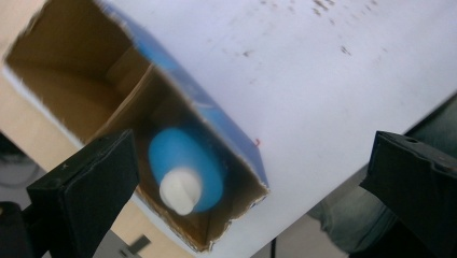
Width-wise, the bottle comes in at 0.060 m.
